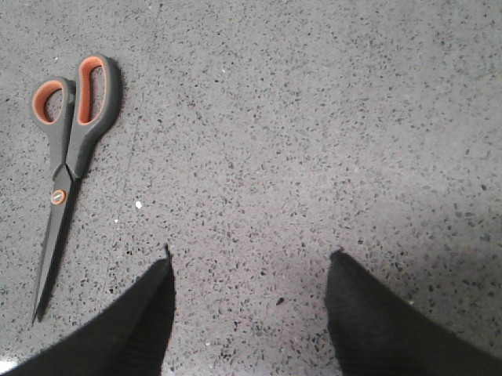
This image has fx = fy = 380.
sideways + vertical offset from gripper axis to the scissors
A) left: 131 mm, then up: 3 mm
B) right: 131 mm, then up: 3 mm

A

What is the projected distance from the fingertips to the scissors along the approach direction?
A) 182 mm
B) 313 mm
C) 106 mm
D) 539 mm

A

